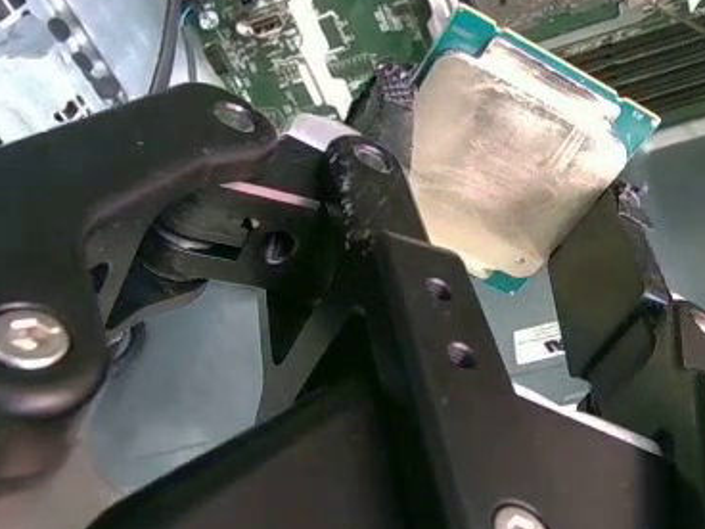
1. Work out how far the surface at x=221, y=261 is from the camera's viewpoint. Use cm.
10.6 centimetres
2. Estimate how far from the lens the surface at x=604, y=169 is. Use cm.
14.1 centimetres
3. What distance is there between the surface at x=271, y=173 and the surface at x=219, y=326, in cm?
24.9 centimetres
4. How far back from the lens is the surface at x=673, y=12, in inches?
11.3 inches
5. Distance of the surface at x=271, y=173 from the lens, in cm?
11.1 centimetres
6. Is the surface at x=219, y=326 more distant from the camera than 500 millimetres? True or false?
false
